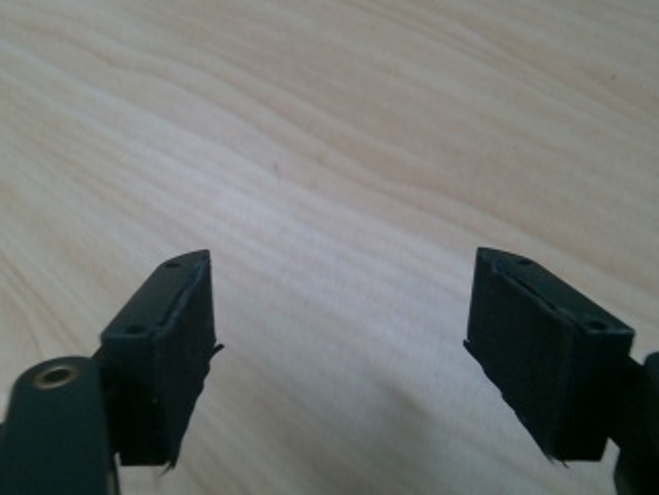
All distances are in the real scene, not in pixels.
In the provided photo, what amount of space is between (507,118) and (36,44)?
21.6 cm

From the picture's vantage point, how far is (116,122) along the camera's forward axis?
17.6 cm

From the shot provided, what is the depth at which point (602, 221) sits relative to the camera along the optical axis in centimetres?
16.9

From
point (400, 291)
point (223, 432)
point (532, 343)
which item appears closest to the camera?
point (532, 343)

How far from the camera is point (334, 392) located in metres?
0.127

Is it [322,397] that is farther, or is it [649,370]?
[322,397]

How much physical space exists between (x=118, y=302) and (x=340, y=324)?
0.229 ft

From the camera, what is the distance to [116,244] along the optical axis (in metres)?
0.146

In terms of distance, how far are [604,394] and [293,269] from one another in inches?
3.73

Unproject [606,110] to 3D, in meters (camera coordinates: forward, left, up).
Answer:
(0.203, -0.121, 0.060)

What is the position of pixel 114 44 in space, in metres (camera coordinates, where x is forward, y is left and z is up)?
(0.202, 0.101, 0.095)

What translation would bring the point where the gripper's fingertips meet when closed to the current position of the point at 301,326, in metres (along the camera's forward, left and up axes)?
(0.024, 0.011, -0.016)

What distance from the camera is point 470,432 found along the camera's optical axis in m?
0.125

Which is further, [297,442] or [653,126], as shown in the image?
[653,126]

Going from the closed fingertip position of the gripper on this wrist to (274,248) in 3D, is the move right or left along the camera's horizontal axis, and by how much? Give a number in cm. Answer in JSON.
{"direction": "left", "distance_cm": 2.1}

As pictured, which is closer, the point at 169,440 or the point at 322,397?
the point at 169,440

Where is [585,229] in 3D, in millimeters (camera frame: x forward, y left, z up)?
(167, -92, 6)

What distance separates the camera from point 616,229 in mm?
168

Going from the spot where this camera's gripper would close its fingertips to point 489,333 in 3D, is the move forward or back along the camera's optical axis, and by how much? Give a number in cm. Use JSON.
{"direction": "back", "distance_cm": 1.9}

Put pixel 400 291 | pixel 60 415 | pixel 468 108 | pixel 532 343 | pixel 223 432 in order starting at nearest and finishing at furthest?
pixel 60 415 < pixel 532 343 < pixel 223 432 < pixel 400 291 < pixel 468 108

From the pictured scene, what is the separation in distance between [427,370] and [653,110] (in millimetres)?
166

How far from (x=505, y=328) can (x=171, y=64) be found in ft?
0.594

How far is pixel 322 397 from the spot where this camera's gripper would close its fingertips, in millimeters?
37

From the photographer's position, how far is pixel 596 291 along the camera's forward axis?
153mm

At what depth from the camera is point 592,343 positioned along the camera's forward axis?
6.9cm

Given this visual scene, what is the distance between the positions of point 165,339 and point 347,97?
0.501ft

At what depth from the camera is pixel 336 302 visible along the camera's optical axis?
0.468 ft
